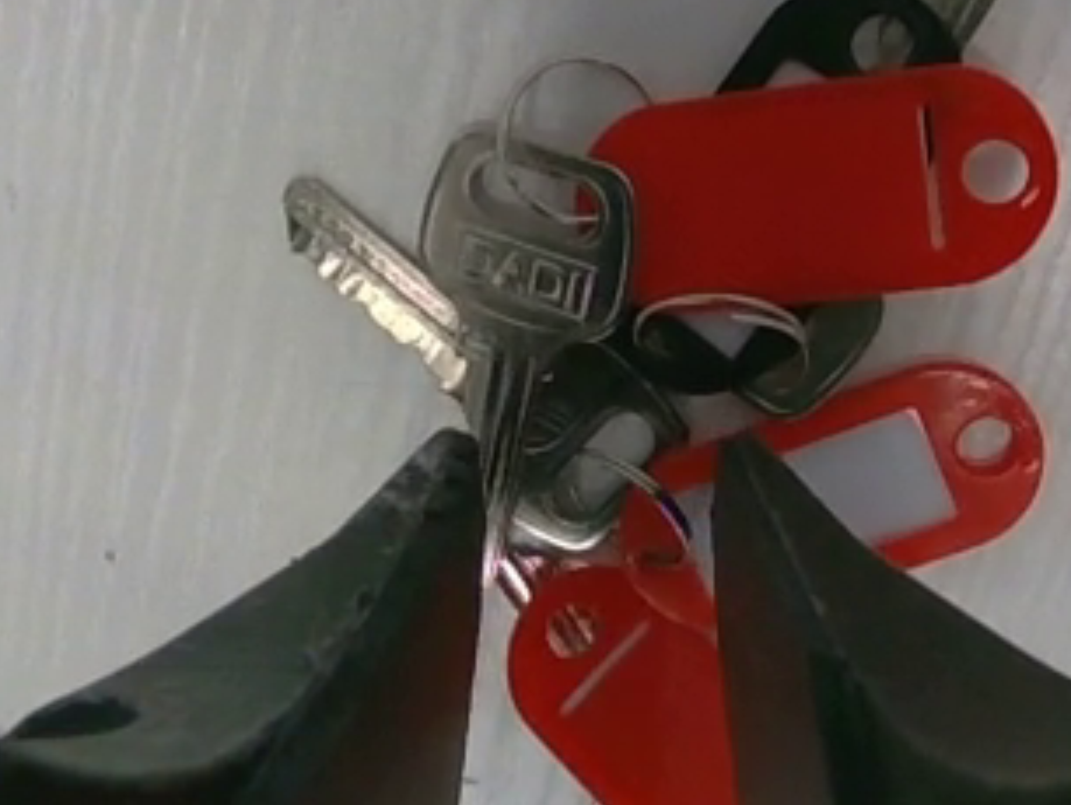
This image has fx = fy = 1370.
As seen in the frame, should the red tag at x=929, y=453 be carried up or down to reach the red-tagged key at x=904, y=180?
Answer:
up
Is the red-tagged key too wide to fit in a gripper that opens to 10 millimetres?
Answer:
yes
